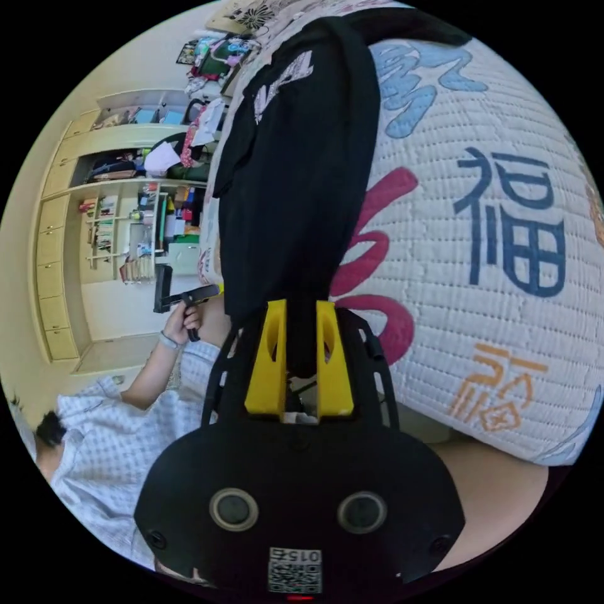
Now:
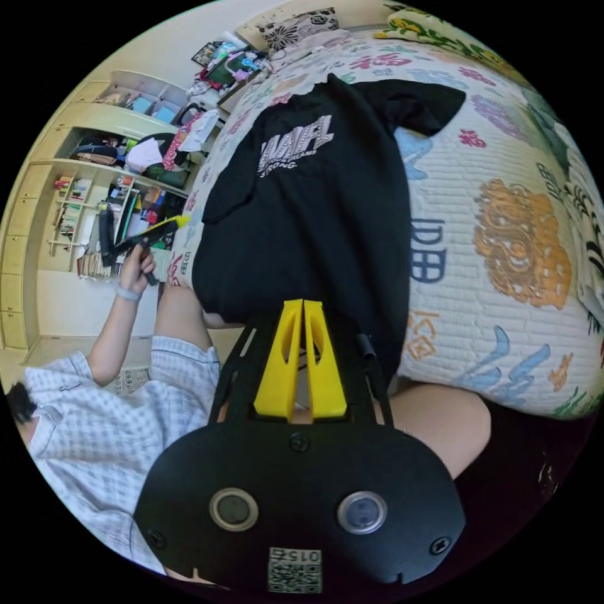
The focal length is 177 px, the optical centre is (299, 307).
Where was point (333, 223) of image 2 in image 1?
[349, 173]
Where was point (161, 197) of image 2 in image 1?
[191, 194]
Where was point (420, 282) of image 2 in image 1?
[528, 283]
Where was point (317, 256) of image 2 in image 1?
[331, 232]
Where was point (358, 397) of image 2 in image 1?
on the gripper
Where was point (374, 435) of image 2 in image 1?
on the gripper
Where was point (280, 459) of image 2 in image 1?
on the gripper
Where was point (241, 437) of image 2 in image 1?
on the gripper
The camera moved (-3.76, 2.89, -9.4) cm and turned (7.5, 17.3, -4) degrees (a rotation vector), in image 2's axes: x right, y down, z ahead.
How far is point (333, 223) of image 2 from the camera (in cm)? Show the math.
In image 1: (349, 173)
Lens distortion: too large to triangulate
Depth ≈ 22.2 cm
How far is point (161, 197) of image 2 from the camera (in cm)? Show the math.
In image 1: (191, 194)
Lens distortion: too large to triangulate
Depth ≈ 135.7 cm
